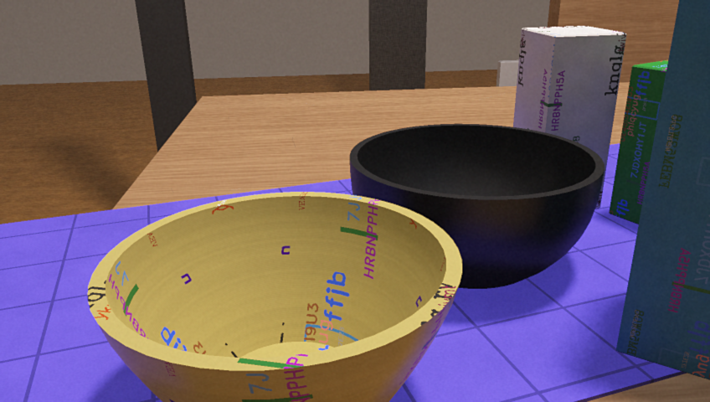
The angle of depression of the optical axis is 22 deg.
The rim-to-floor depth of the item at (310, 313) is 5.4 cm.
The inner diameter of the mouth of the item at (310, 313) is 10.7 cm.
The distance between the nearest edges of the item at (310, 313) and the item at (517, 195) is 1.7 cm.
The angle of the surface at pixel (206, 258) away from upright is 24 deg.
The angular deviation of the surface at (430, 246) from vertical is 13 deg.
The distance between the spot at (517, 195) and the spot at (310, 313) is 9.8 cm.
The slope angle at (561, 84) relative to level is 90 deg.
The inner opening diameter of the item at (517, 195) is 11.5 cm.
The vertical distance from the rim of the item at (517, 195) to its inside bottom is 5.3 cm.
